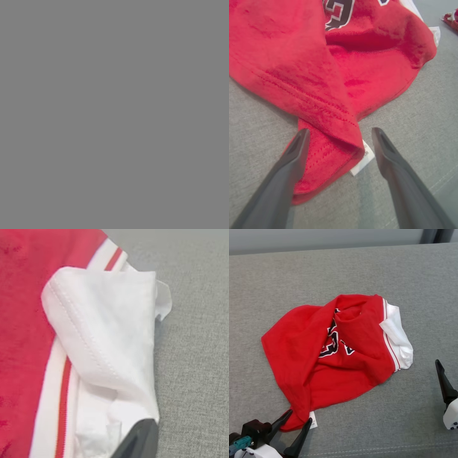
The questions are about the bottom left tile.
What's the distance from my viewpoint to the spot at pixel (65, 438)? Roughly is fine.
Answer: 7 in
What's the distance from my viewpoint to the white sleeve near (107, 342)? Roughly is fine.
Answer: 8 in
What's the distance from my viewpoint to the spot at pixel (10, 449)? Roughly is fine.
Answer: 7 in
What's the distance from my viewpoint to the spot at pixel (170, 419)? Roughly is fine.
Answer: 7 in
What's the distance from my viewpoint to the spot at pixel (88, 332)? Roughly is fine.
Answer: 8 in
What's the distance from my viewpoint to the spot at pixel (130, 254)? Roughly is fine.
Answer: 14 in
